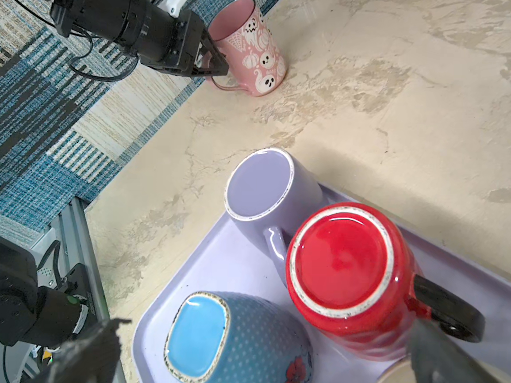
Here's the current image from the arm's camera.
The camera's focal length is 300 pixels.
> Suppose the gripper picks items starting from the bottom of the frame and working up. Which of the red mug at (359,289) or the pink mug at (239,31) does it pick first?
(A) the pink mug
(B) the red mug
B
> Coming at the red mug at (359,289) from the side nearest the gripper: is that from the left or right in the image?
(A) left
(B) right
A
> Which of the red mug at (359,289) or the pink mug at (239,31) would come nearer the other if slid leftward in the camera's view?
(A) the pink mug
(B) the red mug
B
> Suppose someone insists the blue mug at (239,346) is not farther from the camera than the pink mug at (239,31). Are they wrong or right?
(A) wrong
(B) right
B
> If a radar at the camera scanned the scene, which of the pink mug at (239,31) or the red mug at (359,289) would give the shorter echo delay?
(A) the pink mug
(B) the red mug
B
